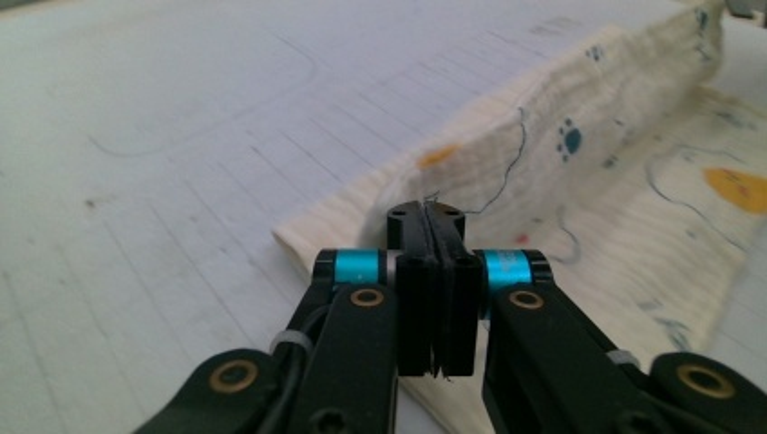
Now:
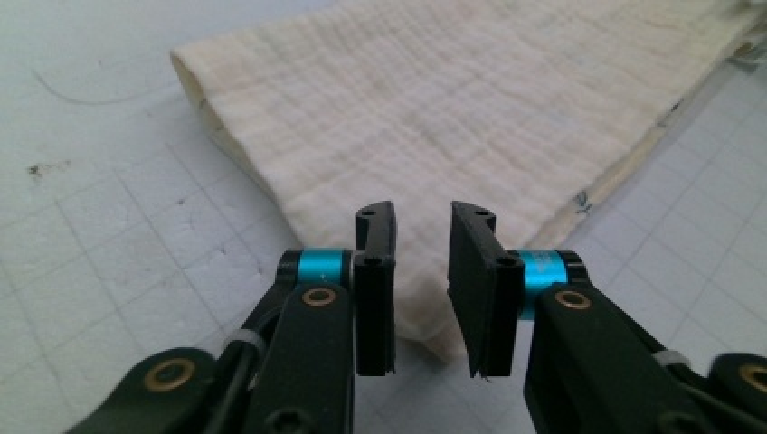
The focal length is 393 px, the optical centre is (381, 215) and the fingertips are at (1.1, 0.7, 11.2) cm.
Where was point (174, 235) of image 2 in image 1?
[189, 242]
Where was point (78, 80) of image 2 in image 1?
[121, 140]
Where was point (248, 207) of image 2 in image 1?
[245, 220]
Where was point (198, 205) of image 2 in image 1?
[206, 221]
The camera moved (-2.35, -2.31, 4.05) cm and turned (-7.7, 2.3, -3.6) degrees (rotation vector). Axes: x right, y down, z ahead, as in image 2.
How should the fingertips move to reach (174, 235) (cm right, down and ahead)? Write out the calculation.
Same point in image 1: (189, 242)
Lens distortion: small
Corrected for the turn = (189, 242) rotated by (7.7, -2.3, 3.6) degrees = (169, 176)
Disparity in y = 176 - 235 = -59 px
Pixels from centre = 176 - 215 = -39 px
Depth = (focal length * move down - pixels from centre * move ahead) / disparity = (393 * (-2.31) - (-39) * 4.05) / (-59) = (-907.83 - (-157.95)) / (-59) = -749.88 / (-59) = 12.7 cm
Right of the camera = (x - centre x) * depth / focal length = (174 - 381) * 12.7 / 393 = -6.7 cm
Down from the camera = (y - centre y) * depth / focal length = (235 - 215) * 12.7 / 393 = 0.6 cm
From the fingertips = (right, down, depth) - fingertips = (-6.7, 0.6, 12.7) - (1.1, 0.7, 11.2) = (-7.8, -0.1, 1.5) cm
Is that point where the fingertips would close? no
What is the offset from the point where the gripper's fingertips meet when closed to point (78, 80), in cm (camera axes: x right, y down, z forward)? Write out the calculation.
Same point in image 1: (121, 140)
Lens distortion: small
Corrected for the turn = (121, 140) rotated by (7.7, -2.3, 3.6) degrees = (94, 62)
Disparity in y = 62 - 80 = -18 px
Pixels from centre = 62 - 215 = -153 px
Depth = (focal length * move down - pixels from centre * move ahead) / disparity = (393 * (-2.31) - (-153) * 4.05) / (-18) = (-907.83 - (-619.65)) / (-18) = -288.18 / (-18) = 16.0 cm
Right of the camera: about -12.5 cm
Down from the camera: about -5.6 cm
From the fingertips = (right, down, depth) - fingertips = (-12.5, -5.6, 16.0) - (1.1, 0.7, 11.2) = (-13.6, -6.3, 4.8) cm
Is that point where the fingertips would close? no
